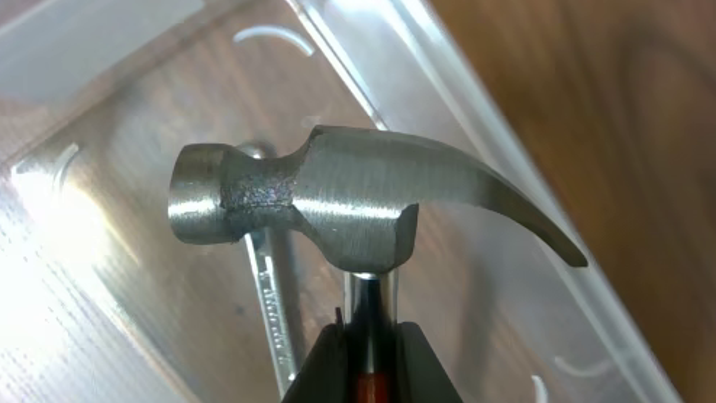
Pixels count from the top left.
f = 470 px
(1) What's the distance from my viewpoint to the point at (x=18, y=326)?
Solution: Maybe 22.6 cm.
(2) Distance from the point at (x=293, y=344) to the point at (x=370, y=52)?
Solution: Looks like 15.6 cm.
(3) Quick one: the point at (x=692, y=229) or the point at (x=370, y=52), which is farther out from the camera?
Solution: The point at (x=692, y=229) sits farther back.
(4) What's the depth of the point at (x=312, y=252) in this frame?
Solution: Approximately 24.4 cm.
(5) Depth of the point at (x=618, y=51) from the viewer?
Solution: 26.5 cm or so.
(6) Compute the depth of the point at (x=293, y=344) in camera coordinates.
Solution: Its depth is about 24.6 cm.
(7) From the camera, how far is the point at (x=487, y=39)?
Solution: About 25.3 cm.
